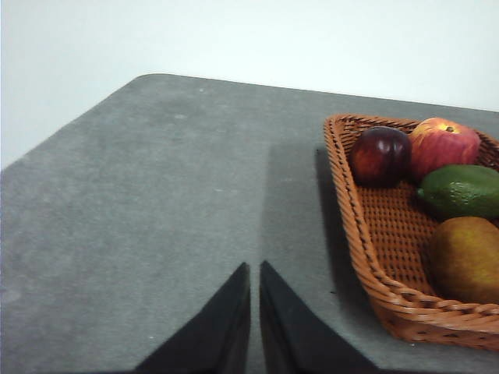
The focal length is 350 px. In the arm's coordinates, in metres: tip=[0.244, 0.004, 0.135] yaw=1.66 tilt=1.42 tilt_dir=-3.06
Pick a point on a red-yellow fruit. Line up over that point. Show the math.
Red-yellow fruit: at (444, 144)
Going straight down, the gripper lands: below the picture
Offset right in the picture: about 0.192 m
Offset up in the picture: about 0.240 m
Picture right, in the arm's axes = (cos(yaw), sin(yaw)) = (cos(1.66), sin(1.66)) = (-0.089, 0.996)
Picture up, in the arm's axes = (-sin(yaw), cos(yaw)) = (-0.996, -0.089)
Move = offset right * picture right + offset up * picture up = 0.192 * (-0.089, 0.996) + 0.240 * (-0.996, -0.089) = (-0.256, 0.170) m
Goal = tip + move = (0.244, 0.004) + (-0.256, 0.170) = (-0.012, 0.174) m
Length of the move = sqrt((-0.256)^2 + 0.170^2) = 0.307 m
Lined up before the move (within 0.02 m)? 0.307 >= 0.02, so no
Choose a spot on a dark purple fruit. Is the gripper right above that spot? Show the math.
Dark purple fruit: at (380, 153)
Going straight down, the gripper lands: below the picture
Offset right in the picture: about 0.130 m
Offset up in the picture: about 0.236 m
Picture right, in the arm's axes = (cos(yaw), sin(yaw)) = (cos(1.66), sin(1.66)) = (-0.089, 0.996)
Picture up, in the arm's axes = (-sin(yaw), cos(yaw)) = (-0.996, -0.089)
Move = offset right * picture right + offset up * picture up = 0.130 * (-0.089, 0.996) + 0.236 * (-0.996, -0.089) = (-0.247, 0.108) m
Goal = tip + move = (0.244, 0.004) + (-0.247, 0.108) = (-0.003, 0.112) m
Length of the move = sqrt((-0.247)^2 + 0.108^2) = 0.270 m
Lined up (within 0.02 m)? 0.270 >= 0.02, so no
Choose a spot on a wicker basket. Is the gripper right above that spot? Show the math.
Wicker basket: at (367, 234)
Going straight down, the gripper lands: below the picture
Offset right in the picture: about 0.078 m
Offset up in the picture: about 0.098 m
Picture right, in the arm's axes = (cos(yaw), sin(yaw)) = (cos(1.66), sin(1.66)) = (-0.089, 0.996)
Picture up, in the arm's axes = (-sin(yaw), cos(yaw)) = (-0.996, -0.089)
Move = offset right * picture right + offset up * picture up = 0.078 * (-0.089, 0.996) + 0.098 * (-0.996, -0.089) = (-0.105, 0.069) m
Goal = tip + move = (0.244, 0.004) + (-0.105, 0.069) = (0.139, 0.073) m
Length of the move = sqrt((-0.105)^2 + 0.069^2) = 0.126 m
Lined up (within 0.02 m)? 0.126 >= 0.02, so no
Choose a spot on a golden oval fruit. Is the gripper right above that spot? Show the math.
Golden oval fruit: at (465, 259)
Going straight down, the gripper lands: below the picture
Offset right in the picture: about 0.152 m
Offset up in the picture: about 0.100 m
Picture right, in the arm's axes = (cos(yaw), sin(yaw)) = (cos(1.66), sin(1.66)) = (-0.089, 0.996)
Picture up, in the arm's axes = (-sin(yaw), cos(yaw)) = (-0.996, -0.089)
Move = offset right * picture right + offset up * picture up = 0.152 * (-0.089, 0.996) + 0.100 * (-0.996, -0.089) = (-0.113, 0.142) m
Goal = tip + move = (0.244, 0.004) + (-0.113, 0.142) = (0.131, 0.146) m
Length of the move = sqrt((-0.113)^2 + 0.142^2) = 0.181 m
Lined up (within 0.02 m)? 0.181 >= 0.02, so no
